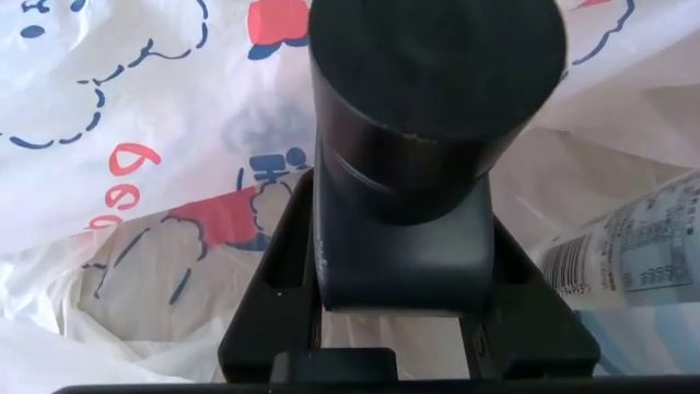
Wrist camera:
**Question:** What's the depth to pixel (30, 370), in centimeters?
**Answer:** 12.3

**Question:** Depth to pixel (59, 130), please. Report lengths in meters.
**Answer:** 0.111

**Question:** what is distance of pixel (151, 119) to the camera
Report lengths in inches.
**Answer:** 5.0

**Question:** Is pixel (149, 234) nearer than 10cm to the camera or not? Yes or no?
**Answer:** no

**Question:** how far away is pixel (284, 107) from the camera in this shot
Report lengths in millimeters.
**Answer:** 158

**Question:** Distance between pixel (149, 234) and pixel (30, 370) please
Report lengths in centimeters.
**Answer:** 6.8

